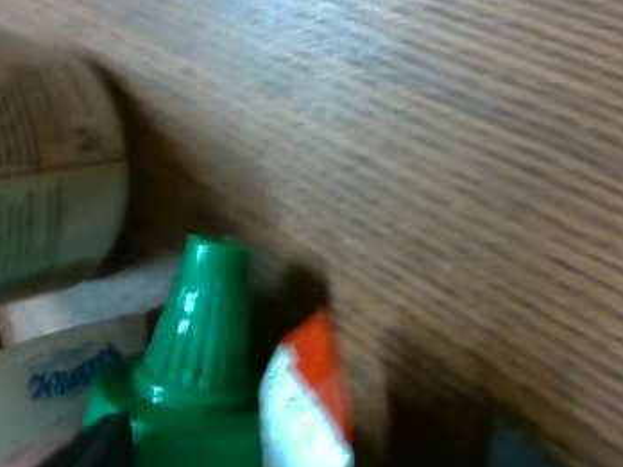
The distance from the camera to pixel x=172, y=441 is 9.3 centimetres.
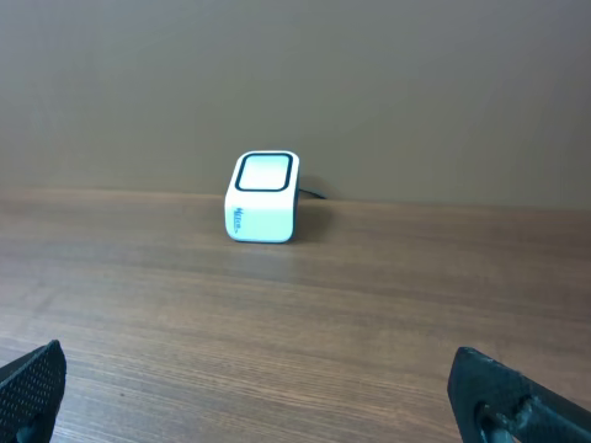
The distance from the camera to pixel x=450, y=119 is 56.2 centimetres.
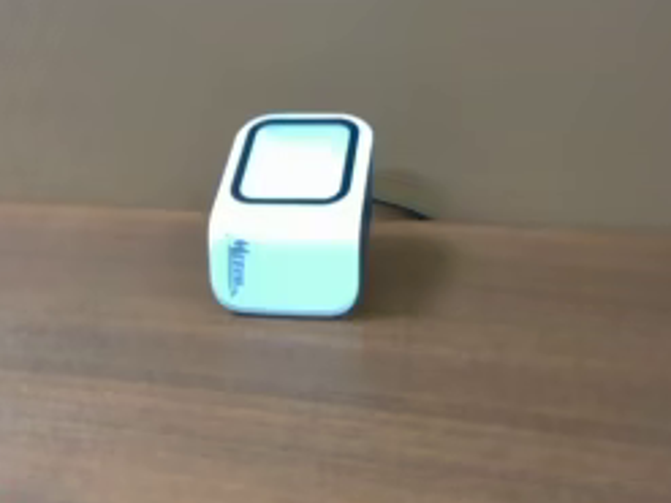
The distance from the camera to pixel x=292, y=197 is 52.2 centimetres.
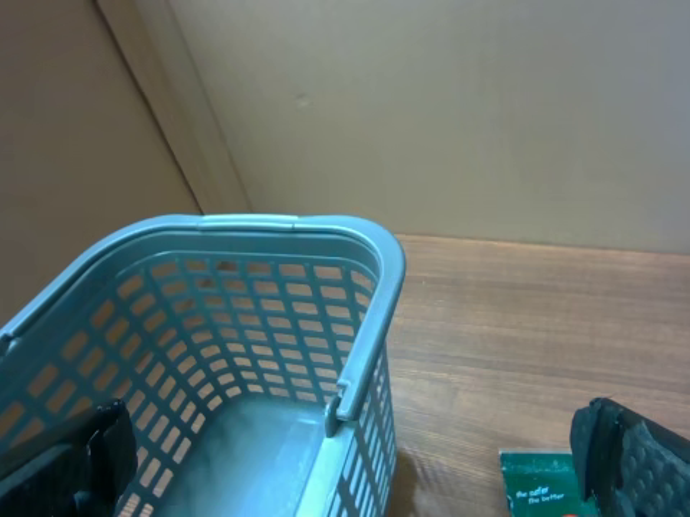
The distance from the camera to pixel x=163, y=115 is 73.3 centimetres.
